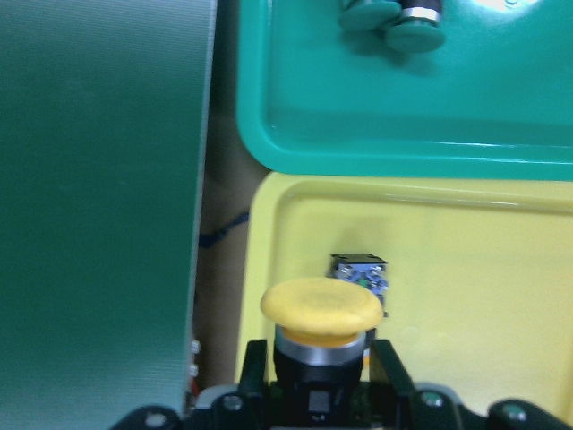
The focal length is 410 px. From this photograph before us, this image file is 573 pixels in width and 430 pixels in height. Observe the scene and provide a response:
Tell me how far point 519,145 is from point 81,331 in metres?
0.313

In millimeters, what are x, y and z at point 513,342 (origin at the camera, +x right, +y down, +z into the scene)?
(182, 107, 338)

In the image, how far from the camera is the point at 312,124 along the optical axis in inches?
11.02

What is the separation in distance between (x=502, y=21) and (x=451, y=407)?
0.282 m

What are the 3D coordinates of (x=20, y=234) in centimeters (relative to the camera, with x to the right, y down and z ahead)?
(-12.8, 1.0, 19.5)

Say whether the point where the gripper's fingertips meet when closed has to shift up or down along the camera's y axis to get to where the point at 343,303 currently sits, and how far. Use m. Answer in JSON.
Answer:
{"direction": "up", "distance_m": 0.029}

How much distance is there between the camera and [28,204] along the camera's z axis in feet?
0.635

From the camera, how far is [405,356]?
324mm

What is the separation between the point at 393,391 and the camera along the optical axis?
12.3 centimetres

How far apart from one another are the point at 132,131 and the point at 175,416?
0.449ft

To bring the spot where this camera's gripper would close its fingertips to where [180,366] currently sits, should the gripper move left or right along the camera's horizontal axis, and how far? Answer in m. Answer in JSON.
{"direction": "left", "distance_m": 0.070}

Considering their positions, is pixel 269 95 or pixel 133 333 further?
pixel 269 95

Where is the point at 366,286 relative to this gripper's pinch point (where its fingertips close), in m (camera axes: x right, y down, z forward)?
(0.040, -0.010, 0.120)

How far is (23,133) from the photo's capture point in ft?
0.618

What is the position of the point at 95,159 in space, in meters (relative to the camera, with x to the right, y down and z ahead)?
(-0.093, -0.025, 0.196)

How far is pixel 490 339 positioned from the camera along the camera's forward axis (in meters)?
0.334

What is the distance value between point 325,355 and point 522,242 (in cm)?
26.0

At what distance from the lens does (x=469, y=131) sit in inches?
11.79

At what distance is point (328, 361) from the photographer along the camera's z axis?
0.130m

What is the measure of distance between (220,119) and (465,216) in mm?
193

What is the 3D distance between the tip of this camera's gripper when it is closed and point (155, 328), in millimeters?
98

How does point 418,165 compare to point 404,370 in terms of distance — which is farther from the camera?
point 418,165

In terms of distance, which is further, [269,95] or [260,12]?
[269,95]

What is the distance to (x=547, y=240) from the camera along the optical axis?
32.8 centimetres

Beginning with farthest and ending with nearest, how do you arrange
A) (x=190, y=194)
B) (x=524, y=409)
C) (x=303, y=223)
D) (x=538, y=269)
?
(x=538, y=269) > (x=303, y=223) > (x=190, y=194) > (x=524, y=409)

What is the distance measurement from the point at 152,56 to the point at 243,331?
0.558 ft

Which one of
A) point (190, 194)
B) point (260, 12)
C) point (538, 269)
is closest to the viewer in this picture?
point (190, 194)
